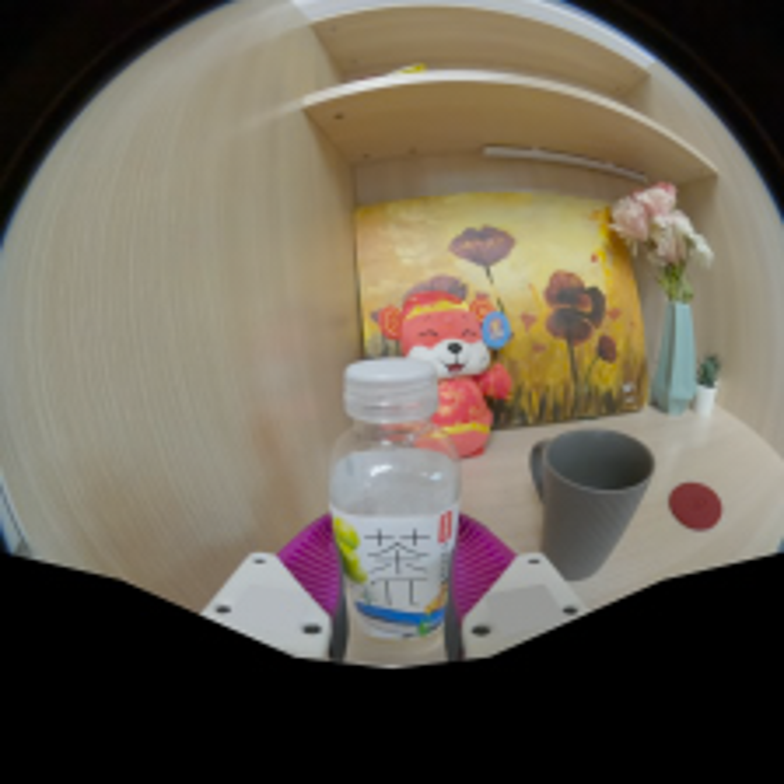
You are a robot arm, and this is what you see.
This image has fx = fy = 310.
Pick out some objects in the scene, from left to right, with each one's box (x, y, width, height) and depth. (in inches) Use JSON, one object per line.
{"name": "yellow flower painting", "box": [354, 192, 294, 235], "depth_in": 16.5}
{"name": "red plush bear", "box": [385, 290, 126, 168], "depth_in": 14.4}
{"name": "gray mug", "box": [528, 430, 126, 151], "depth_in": 8.4}

